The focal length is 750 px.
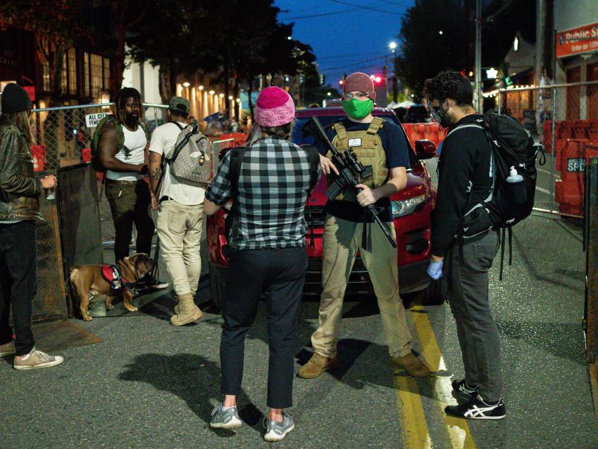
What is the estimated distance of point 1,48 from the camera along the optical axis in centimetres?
2509

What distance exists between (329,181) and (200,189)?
2.07 meters

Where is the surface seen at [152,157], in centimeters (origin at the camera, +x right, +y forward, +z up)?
(-129, 659, 59)

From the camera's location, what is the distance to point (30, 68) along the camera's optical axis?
2768 cm

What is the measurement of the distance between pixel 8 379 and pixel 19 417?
0.77 metres

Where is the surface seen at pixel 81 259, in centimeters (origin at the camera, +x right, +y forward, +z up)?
(-213, 730, -35)

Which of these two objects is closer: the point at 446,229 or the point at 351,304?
the point at 446,229

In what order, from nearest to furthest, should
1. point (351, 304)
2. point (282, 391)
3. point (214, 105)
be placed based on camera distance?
point (282, 391) < point (351, 304) < point (214, 105)

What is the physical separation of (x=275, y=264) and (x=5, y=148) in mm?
2406

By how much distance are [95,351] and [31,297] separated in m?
0.68

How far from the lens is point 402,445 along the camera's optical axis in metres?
3.92

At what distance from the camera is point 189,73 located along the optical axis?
3685 cm

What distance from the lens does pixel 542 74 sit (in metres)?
37.9

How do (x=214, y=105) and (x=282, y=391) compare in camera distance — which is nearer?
(x=282, y=391)

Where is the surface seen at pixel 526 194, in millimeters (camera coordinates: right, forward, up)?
(1222, 3999, 160)

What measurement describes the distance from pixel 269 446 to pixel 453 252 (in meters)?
1.46

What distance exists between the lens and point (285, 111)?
389 cm

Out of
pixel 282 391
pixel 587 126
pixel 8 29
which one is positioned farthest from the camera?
pixel 8 29

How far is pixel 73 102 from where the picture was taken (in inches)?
1266

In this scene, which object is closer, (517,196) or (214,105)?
(517,196)

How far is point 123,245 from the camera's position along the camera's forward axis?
775 cm

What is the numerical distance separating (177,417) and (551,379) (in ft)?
7.95

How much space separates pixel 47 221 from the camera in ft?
21.4
